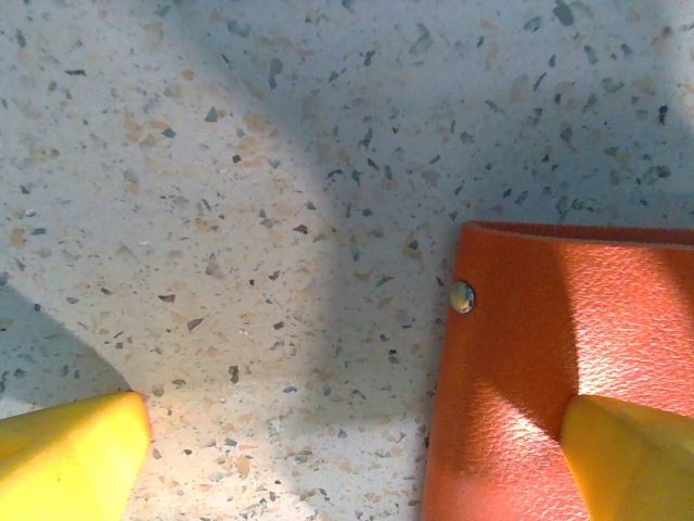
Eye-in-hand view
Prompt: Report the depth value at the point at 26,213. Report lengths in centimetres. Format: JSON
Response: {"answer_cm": 7.9}

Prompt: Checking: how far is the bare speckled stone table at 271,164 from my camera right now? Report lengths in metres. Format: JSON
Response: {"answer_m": 0.081}

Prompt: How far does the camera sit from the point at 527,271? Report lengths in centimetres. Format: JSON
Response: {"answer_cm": 7.9}

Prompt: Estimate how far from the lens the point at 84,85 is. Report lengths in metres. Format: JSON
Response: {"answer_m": 0.074}

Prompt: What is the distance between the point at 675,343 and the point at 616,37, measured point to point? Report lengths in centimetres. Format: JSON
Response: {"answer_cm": 6.1}

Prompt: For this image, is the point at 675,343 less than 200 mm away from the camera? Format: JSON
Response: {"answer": true}

